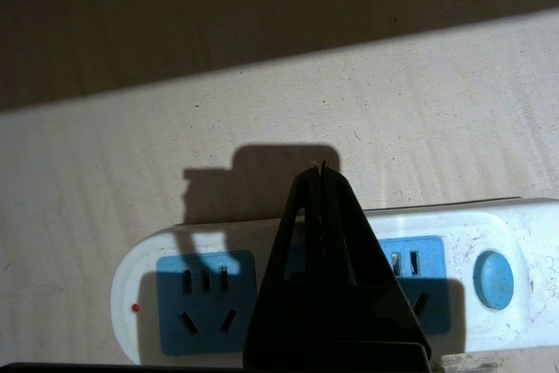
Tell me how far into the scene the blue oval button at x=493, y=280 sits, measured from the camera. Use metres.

Approximately 0.119 m.

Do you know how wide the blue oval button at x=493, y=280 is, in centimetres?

Approximately 1.4 cm.

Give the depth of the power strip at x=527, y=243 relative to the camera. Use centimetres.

Approximately 12.1 cm.

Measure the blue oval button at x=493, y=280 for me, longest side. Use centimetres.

Approximately 2.0 cm.

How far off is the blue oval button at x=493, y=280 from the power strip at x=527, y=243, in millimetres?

Approximately 19 mm.

